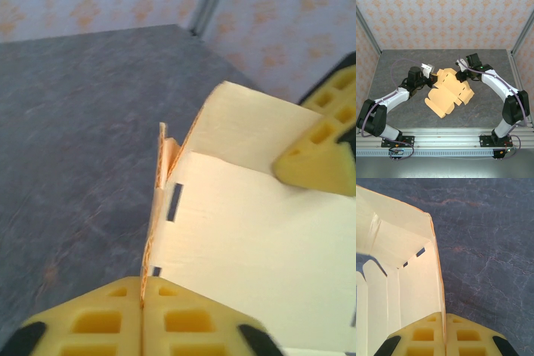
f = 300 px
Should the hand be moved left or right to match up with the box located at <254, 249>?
right
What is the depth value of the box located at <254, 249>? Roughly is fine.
approx. 17 cm
